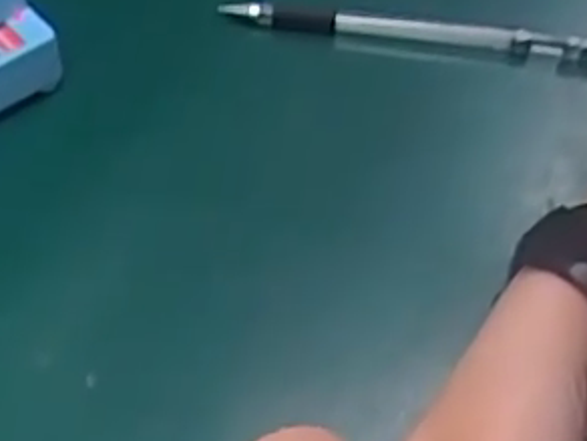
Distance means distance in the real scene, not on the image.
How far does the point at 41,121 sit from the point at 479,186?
0.19 metres

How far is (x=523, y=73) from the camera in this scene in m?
0.49

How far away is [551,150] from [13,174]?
0.752ft

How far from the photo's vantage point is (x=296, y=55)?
0.51 metres

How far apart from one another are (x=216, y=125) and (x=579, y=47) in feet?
0.52

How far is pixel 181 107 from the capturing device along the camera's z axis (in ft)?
1.66

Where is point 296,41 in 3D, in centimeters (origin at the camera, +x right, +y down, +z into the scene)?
(0.1, -7.9, 50.5)

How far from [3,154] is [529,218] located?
228 millimetres

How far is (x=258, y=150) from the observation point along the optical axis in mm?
503

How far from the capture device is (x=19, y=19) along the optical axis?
1.537ft

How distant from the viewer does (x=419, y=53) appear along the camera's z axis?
50.1cm

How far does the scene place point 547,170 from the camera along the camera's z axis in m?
0.50

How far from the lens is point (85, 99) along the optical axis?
1.635 feet

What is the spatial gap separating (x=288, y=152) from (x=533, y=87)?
0.11m

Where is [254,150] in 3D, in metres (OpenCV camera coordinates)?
(-0.017, -0.031, 0.503)

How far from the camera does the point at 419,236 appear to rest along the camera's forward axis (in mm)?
500

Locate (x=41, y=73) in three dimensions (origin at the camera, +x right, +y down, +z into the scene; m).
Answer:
(-0.105, -0.061, 0.472)

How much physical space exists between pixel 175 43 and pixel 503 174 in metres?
0.15
